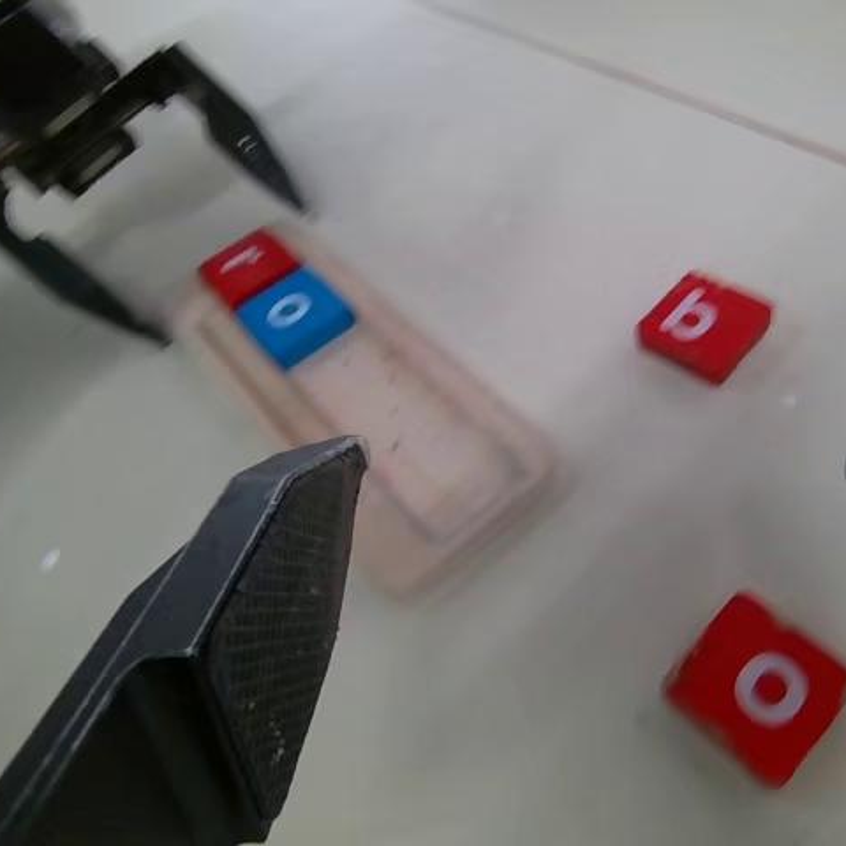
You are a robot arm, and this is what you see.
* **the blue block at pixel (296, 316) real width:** 29 millimeters
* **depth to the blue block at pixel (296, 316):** 231 millimeters
